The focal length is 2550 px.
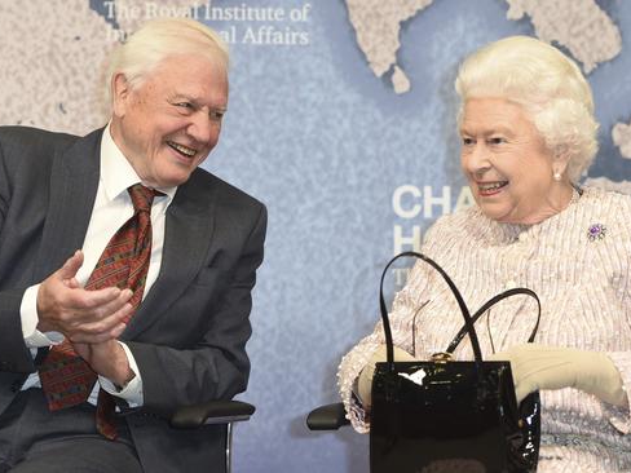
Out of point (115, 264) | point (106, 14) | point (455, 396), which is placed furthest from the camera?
point (106, 14)

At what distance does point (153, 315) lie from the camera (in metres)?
5.99

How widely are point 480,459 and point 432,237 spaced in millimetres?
1529

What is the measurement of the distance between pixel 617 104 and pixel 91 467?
10.1 ft

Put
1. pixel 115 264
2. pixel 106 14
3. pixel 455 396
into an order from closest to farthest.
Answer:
pixel 455 396 < pixel 115 264 < pixel 106 14

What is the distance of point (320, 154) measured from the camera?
7.93m

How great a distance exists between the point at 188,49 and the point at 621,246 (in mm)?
1192

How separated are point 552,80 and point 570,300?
21.5 inches

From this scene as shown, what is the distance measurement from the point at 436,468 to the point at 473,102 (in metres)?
1.28

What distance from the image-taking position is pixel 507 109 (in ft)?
19.7

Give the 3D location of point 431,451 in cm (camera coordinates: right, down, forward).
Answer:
(23, 43, 508)

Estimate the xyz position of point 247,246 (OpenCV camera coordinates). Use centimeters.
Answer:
(-17, 2, 637)

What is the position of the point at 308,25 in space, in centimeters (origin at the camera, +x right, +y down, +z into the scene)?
(-2, -66, 793)

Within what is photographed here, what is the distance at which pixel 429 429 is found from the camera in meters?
5.08

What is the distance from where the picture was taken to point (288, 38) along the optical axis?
791 cm

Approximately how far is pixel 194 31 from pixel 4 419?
1134 mm

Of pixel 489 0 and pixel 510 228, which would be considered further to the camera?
pixel 489 0

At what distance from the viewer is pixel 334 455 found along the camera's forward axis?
7992 mm

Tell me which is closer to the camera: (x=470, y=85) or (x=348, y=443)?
(x=470, y=85)

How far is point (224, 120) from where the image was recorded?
7.93 meters

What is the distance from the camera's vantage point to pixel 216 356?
6172 millimetres

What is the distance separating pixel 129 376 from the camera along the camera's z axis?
5754mm

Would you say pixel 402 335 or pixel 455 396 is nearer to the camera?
pixel 455 396
